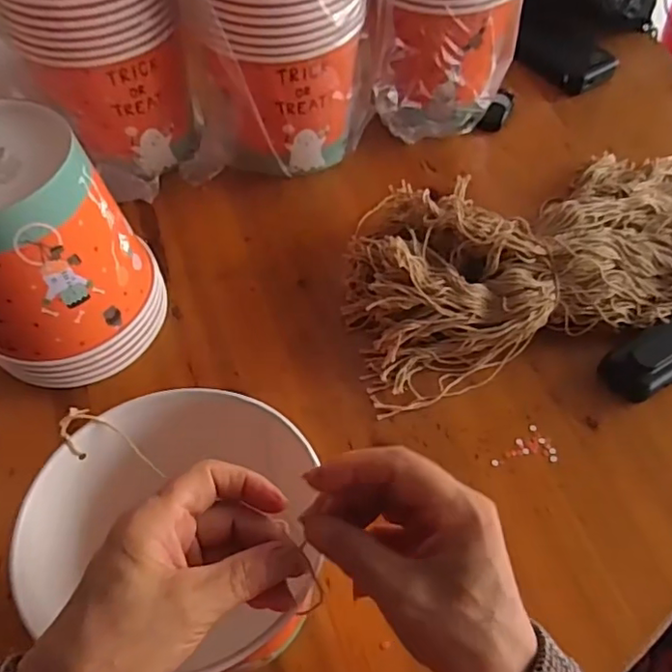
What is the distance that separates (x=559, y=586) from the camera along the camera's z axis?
400 millimetres

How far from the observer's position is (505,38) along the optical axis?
0.684 meters

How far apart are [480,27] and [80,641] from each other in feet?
2.092

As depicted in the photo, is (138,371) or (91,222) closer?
(91,222)

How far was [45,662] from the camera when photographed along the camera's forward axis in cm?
20.9

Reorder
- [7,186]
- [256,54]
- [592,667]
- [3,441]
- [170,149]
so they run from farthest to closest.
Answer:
[170,149]
[256,54]
[3,441]
[7,186]
[592,667]

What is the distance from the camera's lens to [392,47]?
64.1 centimetres

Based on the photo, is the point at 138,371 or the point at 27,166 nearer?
the point at 27,166

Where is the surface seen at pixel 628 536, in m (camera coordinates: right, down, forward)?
(0.225, 0.154, 0.422)

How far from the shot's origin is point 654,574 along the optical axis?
1.314 feet

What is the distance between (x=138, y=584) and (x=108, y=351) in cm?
32.1

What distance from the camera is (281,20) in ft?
1.807

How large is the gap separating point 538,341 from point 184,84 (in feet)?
1.484

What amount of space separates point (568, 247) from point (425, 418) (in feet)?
0.635

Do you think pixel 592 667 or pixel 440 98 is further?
pixel 440 98

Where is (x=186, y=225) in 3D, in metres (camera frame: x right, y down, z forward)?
(-0.154, -0.109, 0.649)

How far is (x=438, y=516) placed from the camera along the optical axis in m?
0.236

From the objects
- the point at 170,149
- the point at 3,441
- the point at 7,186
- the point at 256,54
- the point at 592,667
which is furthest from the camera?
the point at 170,149

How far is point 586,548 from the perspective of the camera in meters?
0.416

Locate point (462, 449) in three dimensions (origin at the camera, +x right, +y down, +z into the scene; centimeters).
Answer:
(10.5, 9.6, 47.3)

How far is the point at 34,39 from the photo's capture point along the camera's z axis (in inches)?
22.39

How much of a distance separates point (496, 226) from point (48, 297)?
1.222 ft

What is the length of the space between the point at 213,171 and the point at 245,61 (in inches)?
5.67
